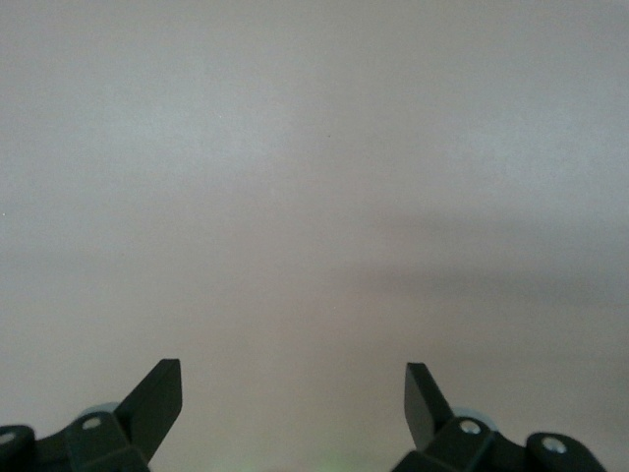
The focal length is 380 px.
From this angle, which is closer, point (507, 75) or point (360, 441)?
point (507, 75)

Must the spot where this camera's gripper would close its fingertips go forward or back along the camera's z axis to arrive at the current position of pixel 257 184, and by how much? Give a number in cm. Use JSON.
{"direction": "forward", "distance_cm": 42.4}

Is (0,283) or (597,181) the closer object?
(597,181)

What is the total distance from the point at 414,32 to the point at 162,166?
42.4 centimetres

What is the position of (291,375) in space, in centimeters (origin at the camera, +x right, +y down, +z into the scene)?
(-4.4, 22.8, 64.2)

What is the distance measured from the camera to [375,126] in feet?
1.874

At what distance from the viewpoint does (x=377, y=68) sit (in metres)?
0.557

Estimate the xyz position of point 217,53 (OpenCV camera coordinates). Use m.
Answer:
(-0.147, -0.274, 0.556)

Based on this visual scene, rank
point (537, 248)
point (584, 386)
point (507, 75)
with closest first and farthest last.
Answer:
point (507, 75), point (537, 248), point (584, 386)

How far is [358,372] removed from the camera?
2.097 feet

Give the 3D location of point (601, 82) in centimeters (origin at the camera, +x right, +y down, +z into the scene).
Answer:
(41.8, -23.2, 55.5)

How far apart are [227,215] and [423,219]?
306 mm

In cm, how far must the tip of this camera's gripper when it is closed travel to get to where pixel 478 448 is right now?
8.6

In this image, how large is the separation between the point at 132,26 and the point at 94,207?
27.8cm

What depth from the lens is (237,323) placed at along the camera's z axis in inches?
24.70

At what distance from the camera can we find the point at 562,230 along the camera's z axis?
0.593m

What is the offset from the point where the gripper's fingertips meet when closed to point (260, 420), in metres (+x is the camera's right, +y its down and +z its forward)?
(-0.088, 0.250, 0.493)

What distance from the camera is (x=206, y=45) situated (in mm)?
555

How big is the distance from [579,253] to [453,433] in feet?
2.048

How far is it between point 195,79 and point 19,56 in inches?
10.30

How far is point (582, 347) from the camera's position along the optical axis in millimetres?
626

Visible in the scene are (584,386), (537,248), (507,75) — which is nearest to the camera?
(507,75)

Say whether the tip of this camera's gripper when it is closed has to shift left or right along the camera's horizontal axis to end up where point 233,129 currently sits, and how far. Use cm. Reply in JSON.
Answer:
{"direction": "left", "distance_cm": 11.7}

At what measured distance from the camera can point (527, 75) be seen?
21.85 inches

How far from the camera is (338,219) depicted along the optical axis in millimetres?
596

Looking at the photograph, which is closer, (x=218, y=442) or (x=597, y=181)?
(x=597, y=181)

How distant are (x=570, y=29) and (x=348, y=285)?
1.625 ft
